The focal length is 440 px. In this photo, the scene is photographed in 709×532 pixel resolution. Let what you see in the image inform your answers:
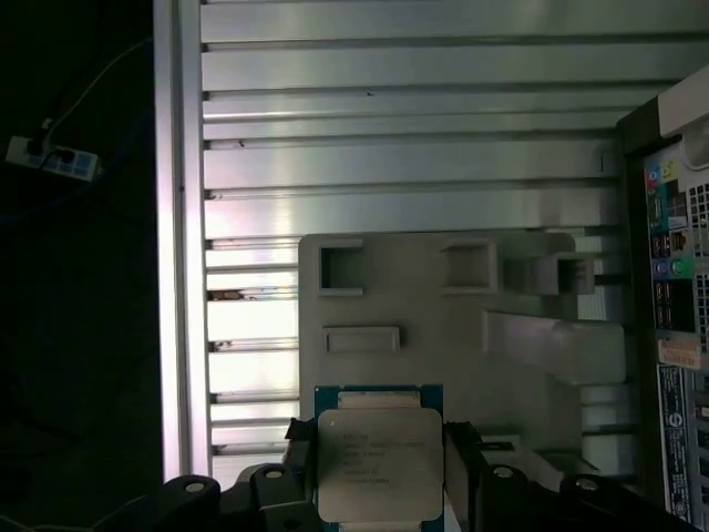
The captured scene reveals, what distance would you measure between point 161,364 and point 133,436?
3.216 ft

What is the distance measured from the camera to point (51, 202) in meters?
1.15

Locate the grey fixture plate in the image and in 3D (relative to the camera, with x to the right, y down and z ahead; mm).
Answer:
(443, 331), at (69, 47, 337)

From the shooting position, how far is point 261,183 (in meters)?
0.34

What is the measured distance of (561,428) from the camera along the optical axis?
1.107 ft

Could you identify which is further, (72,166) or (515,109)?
(72,166)

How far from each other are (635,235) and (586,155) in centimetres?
7.4

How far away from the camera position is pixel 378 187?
1.145 ft

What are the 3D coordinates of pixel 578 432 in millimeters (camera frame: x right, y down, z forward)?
(175, 125, 338)

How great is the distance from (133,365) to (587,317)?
3.703 ft

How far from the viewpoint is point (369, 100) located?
0.35m

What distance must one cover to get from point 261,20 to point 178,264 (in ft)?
0.68

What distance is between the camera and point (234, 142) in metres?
0.35

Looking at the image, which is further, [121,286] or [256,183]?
[121,286]

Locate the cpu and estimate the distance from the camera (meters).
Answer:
(379, 470), 0.142 meters

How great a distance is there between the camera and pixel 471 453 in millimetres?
124

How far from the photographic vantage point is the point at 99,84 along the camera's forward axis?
46.24 inches

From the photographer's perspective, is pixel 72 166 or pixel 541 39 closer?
pixel 541 39

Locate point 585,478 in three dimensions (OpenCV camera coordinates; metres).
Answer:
(0.055, 0.049, 0.104)
